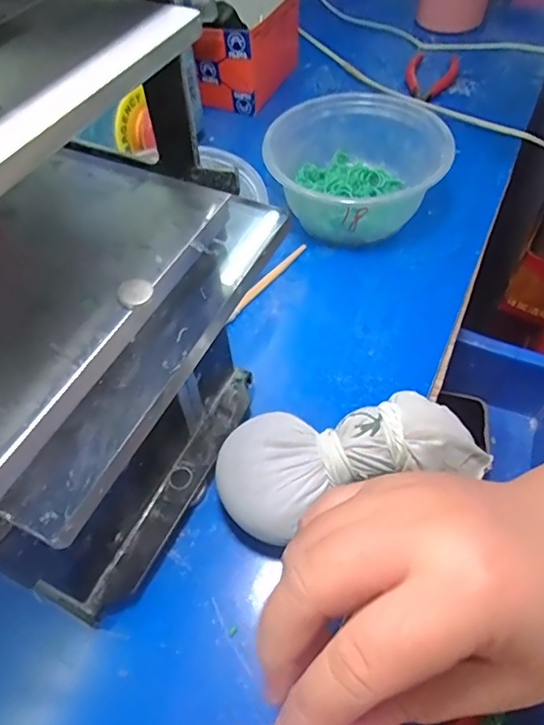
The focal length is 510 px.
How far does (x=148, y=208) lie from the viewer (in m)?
0.201

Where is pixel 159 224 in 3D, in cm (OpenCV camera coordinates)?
(-4.3, -5.2, 19.4)

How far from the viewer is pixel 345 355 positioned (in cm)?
34.0

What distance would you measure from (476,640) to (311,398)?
19.8 centimetres

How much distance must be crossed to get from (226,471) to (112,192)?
0.458ft

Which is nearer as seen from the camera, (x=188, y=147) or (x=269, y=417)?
(x=188, y=147)

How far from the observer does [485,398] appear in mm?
457

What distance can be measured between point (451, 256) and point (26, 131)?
1.097 ft

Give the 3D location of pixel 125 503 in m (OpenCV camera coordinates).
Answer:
(-0.071, 0.068, 0.248)

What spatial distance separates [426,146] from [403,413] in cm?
23.8

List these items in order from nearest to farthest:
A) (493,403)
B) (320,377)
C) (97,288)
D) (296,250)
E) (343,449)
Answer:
(97,288) → (343,449) → (320,377) → (296,250) → (493,403)

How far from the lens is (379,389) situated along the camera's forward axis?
0.323 metres

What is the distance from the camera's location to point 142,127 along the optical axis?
383mm

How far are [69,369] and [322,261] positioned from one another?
0.874ft

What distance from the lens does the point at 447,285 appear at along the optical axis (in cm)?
37.2

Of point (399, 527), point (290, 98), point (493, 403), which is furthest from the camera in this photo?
point (290, 98)

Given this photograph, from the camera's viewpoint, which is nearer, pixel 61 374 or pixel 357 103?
pixel 61 374

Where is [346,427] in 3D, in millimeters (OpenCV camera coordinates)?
(38, 33, 262)

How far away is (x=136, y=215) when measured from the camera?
0.650 ft

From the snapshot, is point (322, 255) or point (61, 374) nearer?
point (61, 374)

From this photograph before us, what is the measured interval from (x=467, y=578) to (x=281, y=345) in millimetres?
226

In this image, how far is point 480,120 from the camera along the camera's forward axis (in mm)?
477

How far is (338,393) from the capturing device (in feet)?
1.059
